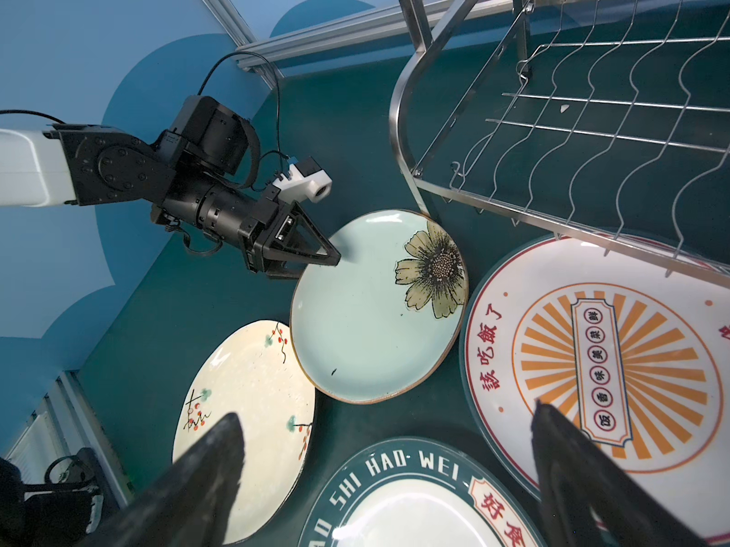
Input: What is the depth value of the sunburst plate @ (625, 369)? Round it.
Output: Around 22 centimetres.
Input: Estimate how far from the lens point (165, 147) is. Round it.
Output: Around 30 centimetres.
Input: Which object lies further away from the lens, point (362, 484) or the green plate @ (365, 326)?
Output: The green plate @ (365, 326).
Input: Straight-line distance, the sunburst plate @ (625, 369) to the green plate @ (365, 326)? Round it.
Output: Around 22 centimetres.
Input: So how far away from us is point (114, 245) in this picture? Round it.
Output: Around 61 centimetres.
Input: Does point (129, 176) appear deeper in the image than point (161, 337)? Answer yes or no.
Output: No.
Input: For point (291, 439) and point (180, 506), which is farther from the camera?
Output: Point (291, 439).
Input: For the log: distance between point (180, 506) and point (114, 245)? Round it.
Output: Around 71 centimetres.
